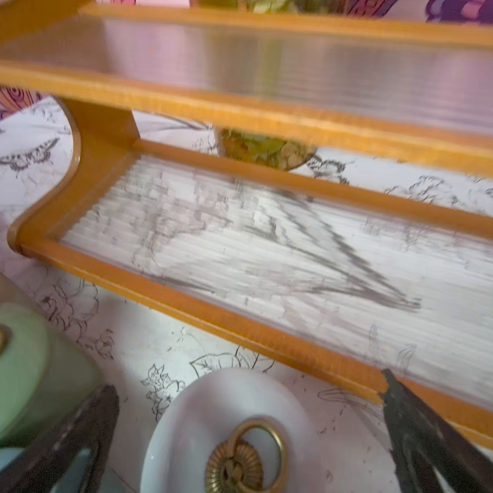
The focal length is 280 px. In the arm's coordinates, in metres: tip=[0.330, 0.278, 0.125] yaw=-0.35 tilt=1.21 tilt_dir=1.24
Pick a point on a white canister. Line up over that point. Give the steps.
White canister: at (185, 427)
Spot straight below the gripper: (252, 420)
Error right in the picture ≈ -0.029 m
Error up in the picture ≈ -0.002 m
Picture right, in the arm's axes = (cos(yaw), sin(yaw)) = (cos(-0.35), sin(-0.35)) = (0.939, -0.343)
Picture up, in the arm's axes = (-sin(yaw), cos(yaw)) = (0.343, 0.939)
Move = error right × picture right + error up × picture up = -0.029 × (0.939, -0.343) + (-0.002) × (0.343, 0.939) = (-0.028, 0.008) m
New position = tip + move = (0.330, 0.278) + (-0.028, 0.008) = (0.302, 0.286) m
Distance to move = √((-0.028)² + 0.008²) = 0.029 m
Lined up to begin with (within 0.02 m)? 0.029 ≥ 0.02, so no
